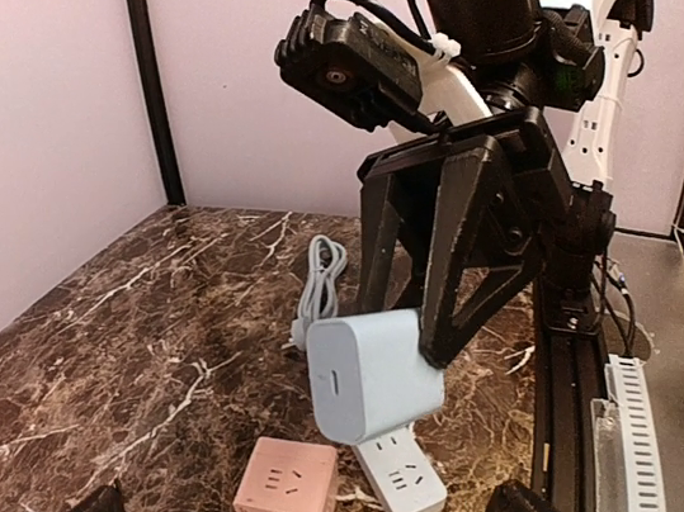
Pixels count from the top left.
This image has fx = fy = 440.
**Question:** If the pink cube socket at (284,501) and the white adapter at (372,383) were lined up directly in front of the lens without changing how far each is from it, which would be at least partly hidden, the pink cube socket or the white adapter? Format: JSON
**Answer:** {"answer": "the pink cube socket"}

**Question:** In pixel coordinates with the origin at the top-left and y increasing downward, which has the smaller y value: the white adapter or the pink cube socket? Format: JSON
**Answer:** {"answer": "the white adapter"}

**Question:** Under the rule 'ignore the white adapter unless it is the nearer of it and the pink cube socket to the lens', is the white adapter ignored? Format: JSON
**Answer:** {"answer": "no"}

